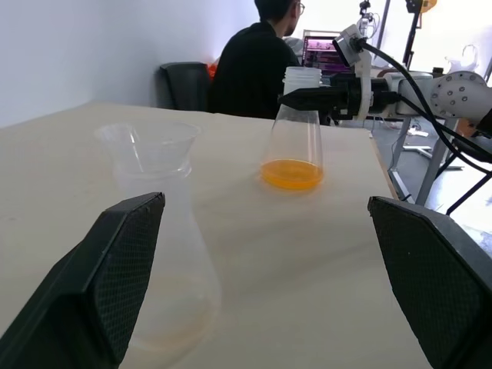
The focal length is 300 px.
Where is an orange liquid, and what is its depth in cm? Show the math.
Position in the image: (289, 173)
Opposite edges: (261, 174), (323, 174)
Size in pixels = 323 − 261 = 62 px
Actual size ≈ 8.3 cm
Depth = focal length × actual size ÷ size in pixels = 300 × 8.3 ÷ 62 = 40.2 cm
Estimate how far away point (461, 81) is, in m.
0.34
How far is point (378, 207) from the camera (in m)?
0.10
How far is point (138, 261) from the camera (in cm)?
7.7
